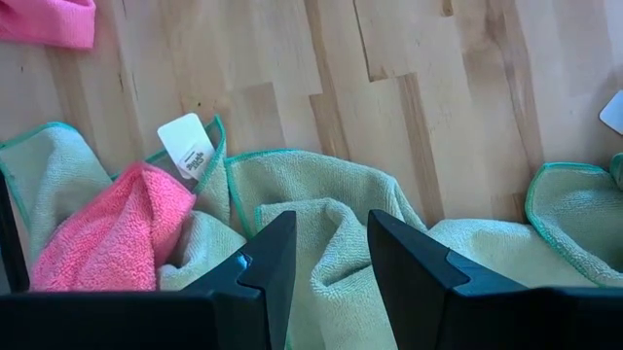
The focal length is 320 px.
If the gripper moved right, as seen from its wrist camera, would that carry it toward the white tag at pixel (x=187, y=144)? no
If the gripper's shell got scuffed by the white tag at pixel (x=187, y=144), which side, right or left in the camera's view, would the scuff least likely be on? right
